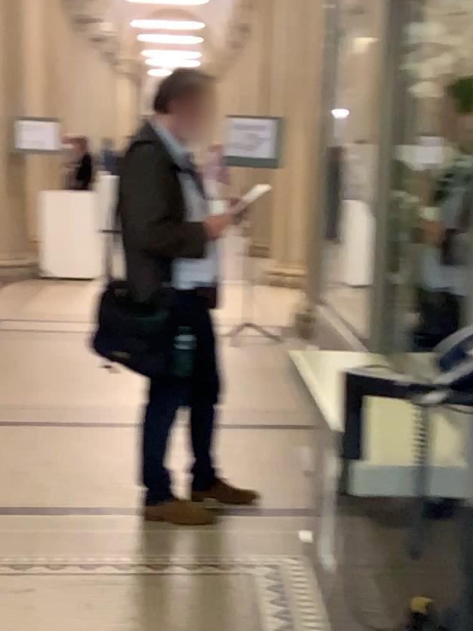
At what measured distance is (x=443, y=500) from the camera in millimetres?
2098

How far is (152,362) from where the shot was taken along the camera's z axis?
485 centimetres

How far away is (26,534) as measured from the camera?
4793 millimetres

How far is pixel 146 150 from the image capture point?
478cm

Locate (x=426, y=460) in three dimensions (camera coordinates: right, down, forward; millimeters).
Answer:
(326, 247, 2049)

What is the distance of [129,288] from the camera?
4850mm

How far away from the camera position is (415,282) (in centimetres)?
369

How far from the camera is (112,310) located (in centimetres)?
488

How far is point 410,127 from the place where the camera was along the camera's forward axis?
146 inches

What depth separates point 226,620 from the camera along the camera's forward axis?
396 cm
